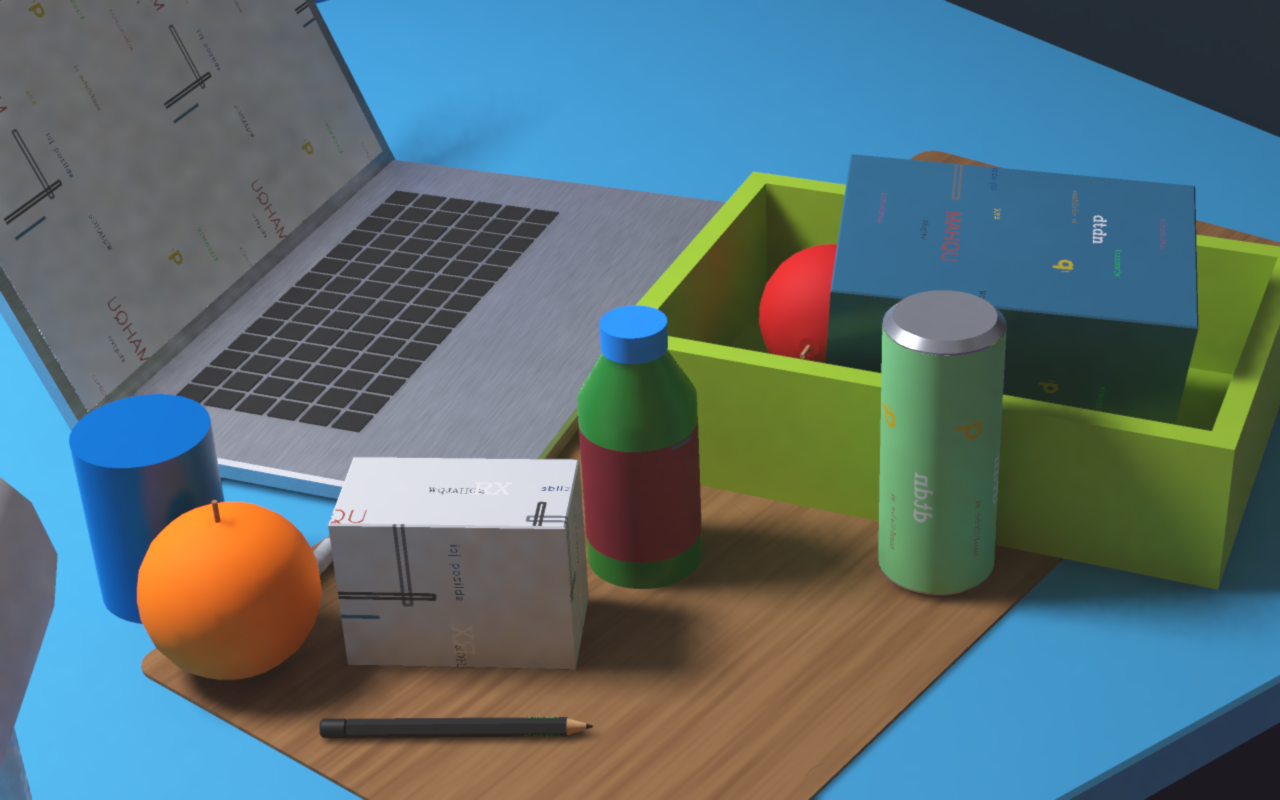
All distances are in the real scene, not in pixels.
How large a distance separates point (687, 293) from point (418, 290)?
0.644 ft

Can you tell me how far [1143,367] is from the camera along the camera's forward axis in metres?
0.984

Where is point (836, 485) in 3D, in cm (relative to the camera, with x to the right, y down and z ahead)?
(9.4, 4.1, 102.2)

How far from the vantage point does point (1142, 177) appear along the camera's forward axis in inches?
52.66

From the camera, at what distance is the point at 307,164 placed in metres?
1.298

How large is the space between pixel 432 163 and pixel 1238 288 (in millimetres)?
550

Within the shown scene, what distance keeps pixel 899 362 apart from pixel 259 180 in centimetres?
49.4

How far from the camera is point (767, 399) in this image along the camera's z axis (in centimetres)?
101.3

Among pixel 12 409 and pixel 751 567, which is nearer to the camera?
pixel 751 567

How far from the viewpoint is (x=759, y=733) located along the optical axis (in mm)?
892

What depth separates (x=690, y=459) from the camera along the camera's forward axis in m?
0.962

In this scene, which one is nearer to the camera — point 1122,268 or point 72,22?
point 1122,268

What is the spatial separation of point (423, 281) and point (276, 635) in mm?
361

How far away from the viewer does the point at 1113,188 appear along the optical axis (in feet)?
3.371

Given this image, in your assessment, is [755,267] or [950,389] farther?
[755,267]

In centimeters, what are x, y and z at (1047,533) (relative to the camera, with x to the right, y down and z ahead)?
(18.9, 6.2, 98.6)

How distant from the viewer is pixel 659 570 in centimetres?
97.9
